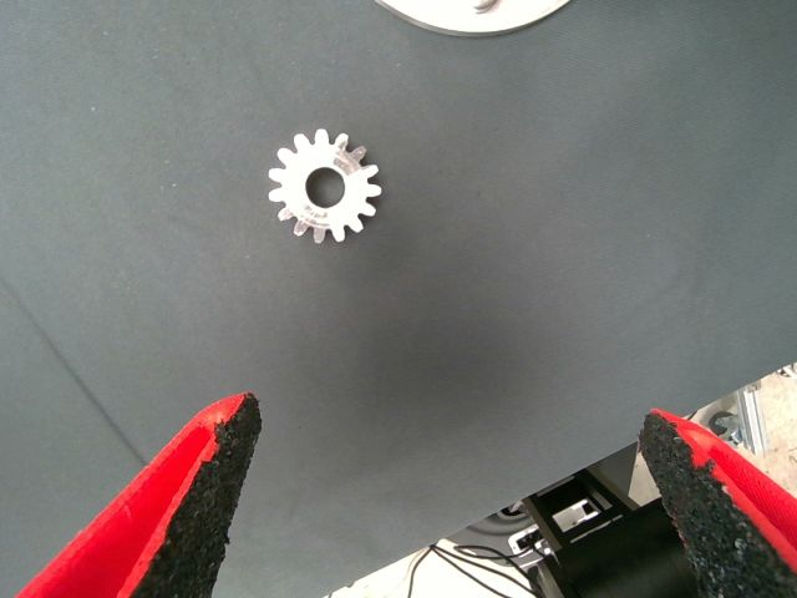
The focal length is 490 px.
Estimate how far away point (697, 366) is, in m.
0.251
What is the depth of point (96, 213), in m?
0.193
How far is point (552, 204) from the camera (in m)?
0.218
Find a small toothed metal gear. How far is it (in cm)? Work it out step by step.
Location: (321, 155)
Opposite edges: (278, 151), (361, 214)
Apparent span = √((361 − 278)² + (214 − 151)²) = 104 px
True span ≈ 3.8 cm
Depth = focal length × true span / apparent span = 490 × 3.8 / 104 = 17.9 cm
